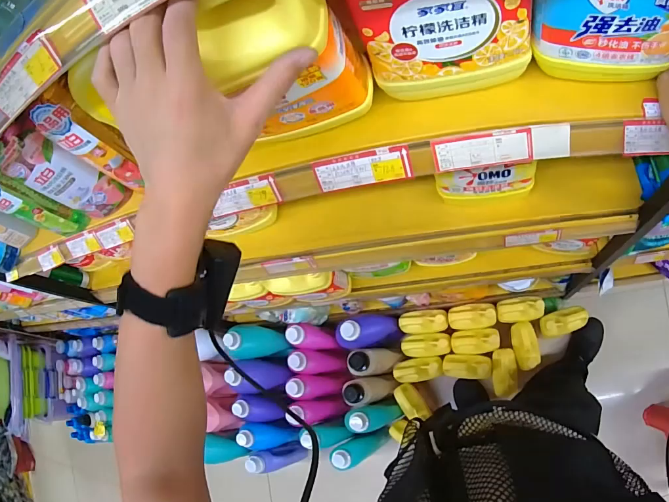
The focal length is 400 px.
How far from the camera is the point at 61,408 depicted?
153.5 centimetres

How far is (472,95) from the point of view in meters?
0.341

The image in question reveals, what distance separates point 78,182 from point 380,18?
1.257 ft

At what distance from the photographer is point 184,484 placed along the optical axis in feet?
0.843

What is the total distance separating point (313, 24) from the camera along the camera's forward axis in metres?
0.221

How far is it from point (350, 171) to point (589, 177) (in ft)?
1.373

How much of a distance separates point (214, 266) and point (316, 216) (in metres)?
0.385

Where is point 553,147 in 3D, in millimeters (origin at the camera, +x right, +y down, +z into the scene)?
(195, -98, 319)

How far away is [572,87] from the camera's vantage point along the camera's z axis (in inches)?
12.38

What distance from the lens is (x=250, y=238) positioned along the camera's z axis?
0.733 metres

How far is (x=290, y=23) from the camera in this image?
0.688ft

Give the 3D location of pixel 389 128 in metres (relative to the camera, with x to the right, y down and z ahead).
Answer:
(0.048, -0.114, 0.359)

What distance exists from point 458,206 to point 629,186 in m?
0.286

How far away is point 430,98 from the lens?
34.5 centimetres

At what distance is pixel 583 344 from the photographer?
111.6cm

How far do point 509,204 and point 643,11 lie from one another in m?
0.391

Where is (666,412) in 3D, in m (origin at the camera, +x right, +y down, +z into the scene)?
(1.143, 0.570, 0.970)
